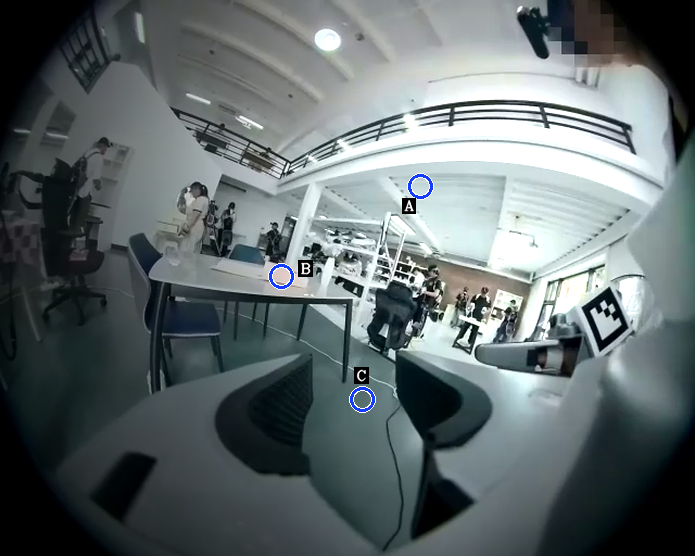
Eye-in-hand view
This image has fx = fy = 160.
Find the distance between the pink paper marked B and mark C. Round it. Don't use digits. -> one hundred five centimetres
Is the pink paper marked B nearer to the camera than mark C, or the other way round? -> the pink paper marked B
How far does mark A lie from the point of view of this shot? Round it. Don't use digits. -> two hundred sixty-two centimetres
